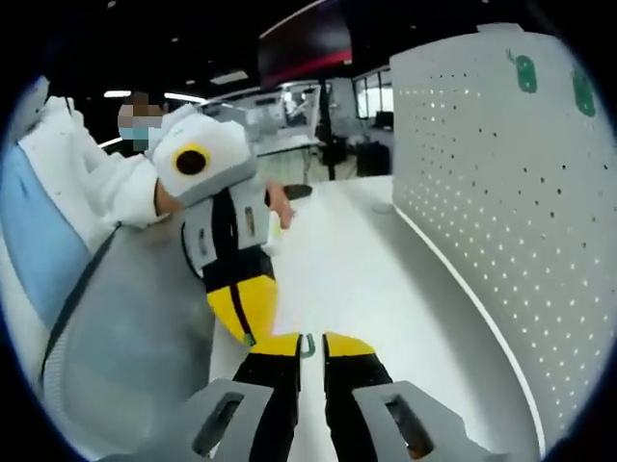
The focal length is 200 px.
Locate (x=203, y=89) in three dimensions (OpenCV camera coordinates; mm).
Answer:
(-2611, -3622, 3417)

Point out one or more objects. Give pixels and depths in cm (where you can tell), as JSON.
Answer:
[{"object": "pegboard", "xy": [501, 183]}, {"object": "counter", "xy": [366, 279], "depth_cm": 30.5}]

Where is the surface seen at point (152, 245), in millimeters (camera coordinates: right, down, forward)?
(-246, 11, 246)

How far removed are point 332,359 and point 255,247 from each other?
8.9 centimetres

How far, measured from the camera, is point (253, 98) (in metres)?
3.972

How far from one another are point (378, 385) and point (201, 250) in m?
0.148

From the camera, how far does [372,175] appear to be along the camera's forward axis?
252.0cm

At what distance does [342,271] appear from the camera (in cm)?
32.5

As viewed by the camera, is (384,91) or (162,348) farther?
(384,91)

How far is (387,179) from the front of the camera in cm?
65.5

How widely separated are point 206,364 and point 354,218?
409mm

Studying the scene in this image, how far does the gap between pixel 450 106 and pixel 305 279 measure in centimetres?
35.7

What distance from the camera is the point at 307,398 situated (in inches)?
6.58

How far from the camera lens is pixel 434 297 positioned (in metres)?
0.254

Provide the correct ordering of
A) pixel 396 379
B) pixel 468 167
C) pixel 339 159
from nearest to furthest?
pixel 396 379
pixel 468 167
pixel 339 159

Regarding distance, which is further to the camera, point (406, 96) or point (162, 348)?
point (406, 96)

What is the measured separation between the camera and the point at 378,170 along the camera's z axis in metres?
2.460

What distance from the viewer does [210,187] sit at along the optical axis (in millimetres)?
146
